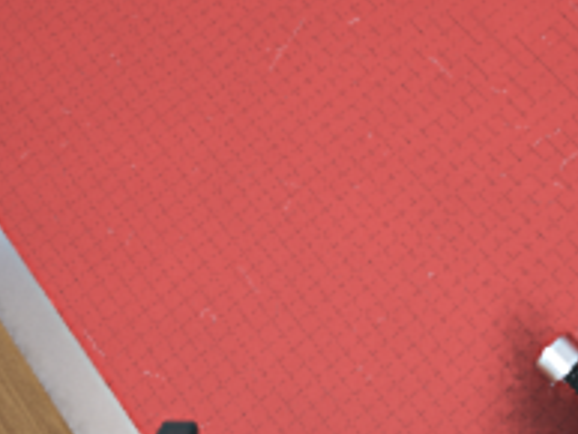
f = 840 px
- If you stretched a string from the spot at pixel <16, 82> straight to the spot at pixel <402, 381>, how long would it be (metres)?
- 0.318 m.
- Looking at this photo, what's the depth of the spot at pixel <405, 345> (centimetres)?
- 47.7 cm.
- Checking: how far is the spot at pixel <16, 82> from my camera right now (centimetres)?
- 58.9 cm.
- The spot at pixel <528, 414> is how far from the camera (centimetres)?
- 45.0 cm.
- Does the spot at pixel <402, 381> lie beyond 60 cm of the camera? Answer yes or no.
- No.
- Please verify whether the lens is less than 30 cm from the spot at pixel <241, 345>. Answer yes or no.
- No.
